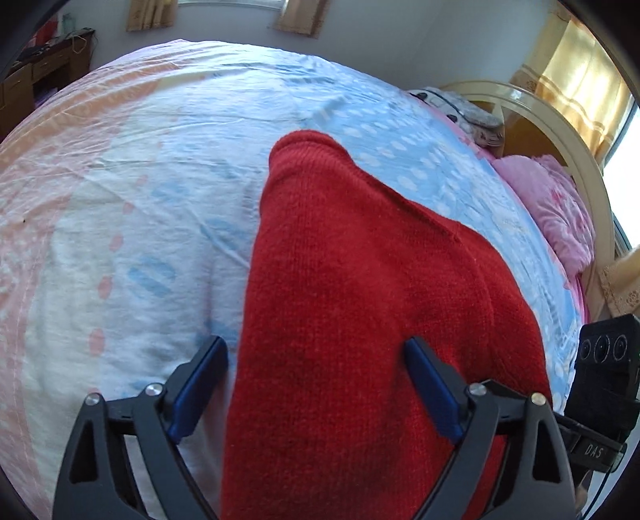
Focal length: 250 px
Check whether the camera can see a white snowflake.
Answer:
No.
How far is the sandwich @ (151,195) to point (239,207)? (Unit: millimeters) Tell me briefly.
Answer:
I don't see the sandwich anywhere in the frame.
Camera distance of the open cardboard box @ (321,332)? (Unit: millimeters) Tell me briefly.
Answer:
This photo doesn't show any open cardboard box.
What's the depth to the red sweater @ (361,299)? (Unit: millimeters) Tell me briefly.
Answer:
From the viewpoint of this photo, the red sweater @ (361,299) is 97 millimeters away.
